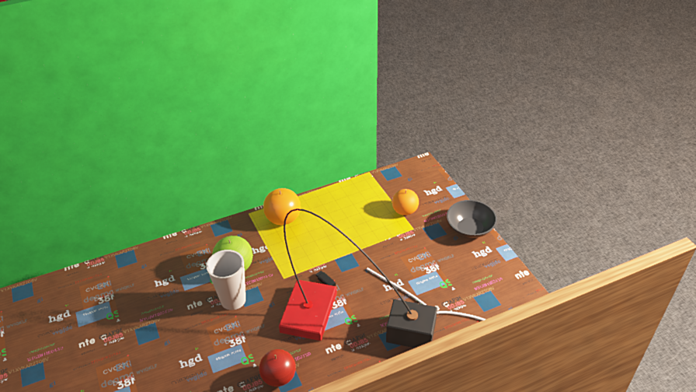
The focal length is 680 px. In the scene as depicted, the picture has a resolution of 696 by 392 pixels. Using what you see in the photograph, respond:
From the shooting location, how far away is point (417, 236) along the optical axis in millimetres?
1489

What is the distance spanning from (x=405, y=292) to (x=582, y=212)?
125.6 centimetres

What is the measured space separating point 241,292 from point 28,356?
0.415 meters

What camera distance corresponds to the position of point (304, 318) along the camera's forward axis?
130.4 centimetres

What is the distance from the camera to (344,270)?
4.670 feet

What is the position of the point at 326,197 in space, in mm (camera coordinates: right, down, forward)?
(-50, 5, 1583)

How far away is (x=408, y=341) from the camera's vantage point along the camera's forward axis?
4.162ft

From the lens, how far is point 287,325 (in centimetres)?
129.3

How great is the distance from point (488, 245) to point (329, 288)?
36.4 cm

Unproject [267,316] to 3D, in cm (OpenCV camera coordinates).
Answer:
(-15.9, 23.8, 134.1)

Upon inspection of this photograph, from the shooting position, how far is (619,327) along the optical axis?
103.9 centimetres

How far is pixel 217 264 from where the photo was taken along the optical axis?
1329mm

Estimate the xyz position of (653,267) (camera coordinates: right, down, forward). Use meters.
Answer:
(0.430, 0.101, 0.956)

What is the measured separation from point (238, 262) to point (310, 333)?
0.196 meters

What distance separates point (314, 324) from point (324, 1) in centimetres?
81.8

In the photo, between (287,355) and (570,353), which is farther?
(287,355)

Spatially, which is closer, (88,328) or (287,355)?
(287,355)

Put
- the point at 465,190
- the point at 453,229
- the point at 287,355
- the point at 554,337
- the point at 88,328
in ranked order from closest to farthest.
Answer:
1. the point at 554,337
2. the point at 287,355
3. the point at 88,328
4. the point at 453,229
5. the point at 465,190

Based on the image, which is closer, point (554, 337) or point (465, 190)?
point (554, 337)

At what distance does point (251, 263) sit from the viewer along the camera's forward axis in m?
1.443

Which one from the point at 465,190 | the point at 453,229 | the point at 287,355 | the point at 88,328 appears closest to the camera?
the point at 287,355

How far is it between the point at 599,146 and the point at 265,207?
1.664 metres

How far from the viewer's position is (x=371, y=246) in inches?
57.84
